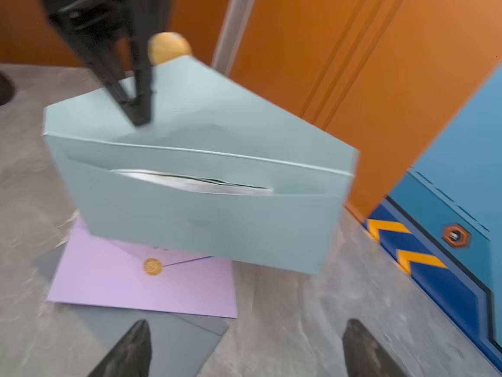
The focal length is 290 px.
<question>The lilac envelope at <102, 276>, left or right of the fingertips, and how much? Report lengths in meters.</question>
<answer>left: 0.174</answer>
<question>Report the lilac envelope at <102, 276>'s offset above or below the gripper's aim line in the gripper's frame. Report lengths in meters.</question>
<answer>down: 0.170</answer>
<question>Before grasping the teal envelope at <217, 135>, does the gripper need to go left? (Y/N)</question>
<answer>Y</answer>
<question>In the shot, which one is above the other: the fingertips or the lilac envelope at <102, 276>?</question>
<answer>the lilac envelope at <102, 276></answer>
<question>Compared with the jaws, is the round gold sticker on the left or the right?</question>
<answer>left</answer>
